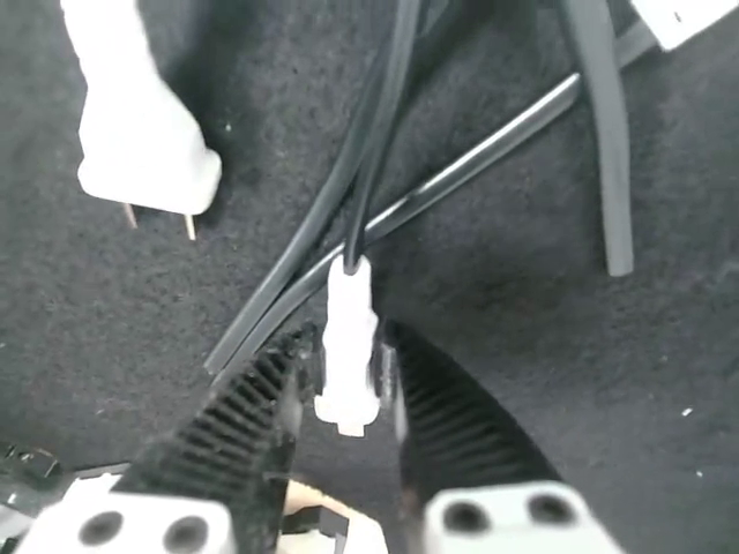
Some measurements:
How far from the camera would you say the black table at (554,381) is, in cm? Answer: Roughly 12.7 centimeters.
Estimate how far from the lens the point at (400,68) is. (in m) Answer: Somewhere near 0.084 meters.
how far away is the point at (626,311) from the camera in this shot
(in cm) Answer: Roughly 11.3 centimeters.
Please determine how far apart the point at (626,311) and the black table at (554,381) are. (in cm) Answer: That's roughly 2.6 centimeters.
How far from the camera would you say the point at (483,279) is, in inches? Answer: That's 4.4 inches.
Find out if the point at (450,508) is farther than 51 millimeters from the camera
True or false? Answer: true
